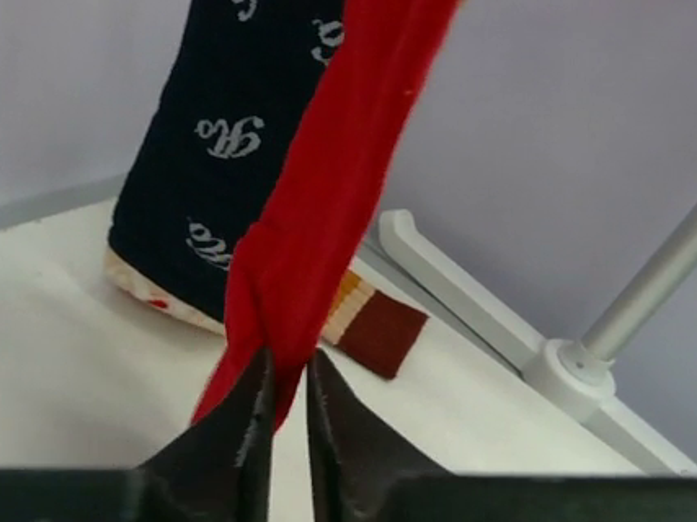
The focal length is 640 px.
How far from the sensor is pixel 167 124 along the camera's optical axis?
0.25 meters

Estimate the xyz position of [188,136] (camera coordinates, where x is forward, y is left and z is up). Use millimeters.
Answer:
(244, 61, 48)

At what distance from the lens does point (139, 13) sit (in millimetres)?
376

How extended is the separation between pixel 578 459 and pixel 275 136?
27.8cm

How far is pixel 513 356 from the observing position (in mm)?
458

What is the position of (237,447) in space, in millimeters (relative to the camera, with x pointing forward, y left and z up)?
(86, 15, -26)

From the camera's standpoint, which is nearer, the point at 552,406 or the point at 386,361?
the point at 386,361

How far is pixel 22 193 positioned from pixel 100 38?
0.337 feet

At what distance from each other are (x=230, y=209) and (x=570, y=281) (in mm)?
322

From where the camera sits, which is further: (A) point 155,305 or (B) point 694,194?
(B) point 694,194

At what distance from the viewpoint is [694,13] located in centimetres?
41.8

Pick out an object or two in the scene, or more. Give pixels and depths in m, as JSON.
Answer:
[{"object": "red sock", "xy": [351, 141], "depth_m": 0.119}, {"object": "navy sock", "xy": [237, 141], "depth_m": 0.236}]

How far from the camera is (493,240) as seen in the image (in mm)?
512

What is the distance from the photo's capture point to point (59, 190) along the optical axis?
393mm

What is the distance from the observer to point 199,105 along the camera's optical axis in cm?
23.7

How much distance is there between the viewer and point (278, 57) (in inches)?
8.53

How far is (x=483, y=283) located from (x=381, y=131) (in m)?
0.42

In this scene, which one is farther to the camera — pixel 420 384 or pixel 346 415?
pixel 420 384
